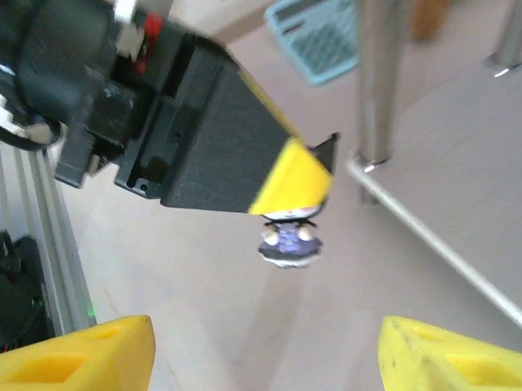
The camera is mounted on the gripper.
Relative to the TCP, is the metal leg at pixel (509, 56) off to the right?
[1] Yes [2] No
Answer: [1] Yes
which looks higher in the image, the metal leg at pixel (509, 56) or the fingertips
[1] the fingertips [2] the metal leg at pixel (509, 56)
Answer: [2] the metal leg at pixel (509, 56)
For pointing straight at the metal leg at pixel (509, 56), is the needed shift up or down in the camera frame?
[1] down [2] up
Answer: [2] up
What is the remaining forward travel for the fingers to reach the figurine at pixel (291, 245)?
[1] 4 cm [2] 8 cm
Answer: [2] 8 cm
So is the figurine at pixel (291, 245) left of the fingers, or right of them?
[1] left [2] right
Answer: [2] right
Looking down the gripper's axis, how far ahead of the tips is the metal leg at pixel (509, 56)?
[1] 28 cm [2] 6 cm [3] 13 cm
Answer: [1] 28 cm
